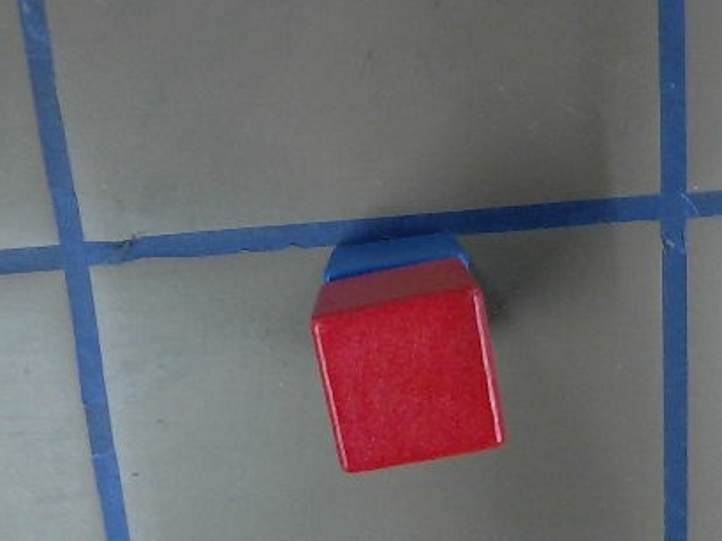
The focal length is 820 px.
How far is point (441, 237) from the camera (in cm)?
31.1
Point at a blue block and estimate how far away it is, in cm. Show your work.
Pixel: (354, 259)
Edges: (328, 263), (463, 249)
Apparent size = √((463 − 328)² + (263 − 249)²) = 136 px
Actual size ≈ 4.8 cm
Depth = focal length × actual size ÷ apparent size = 820 × 4.8 ÷ 136 = 28.9 cm
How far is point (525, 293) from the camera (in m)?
0.326
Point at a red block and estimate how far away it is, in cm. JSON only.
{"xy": [402, 335], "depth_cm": 23.2}
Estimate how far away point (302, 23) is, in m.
0.306
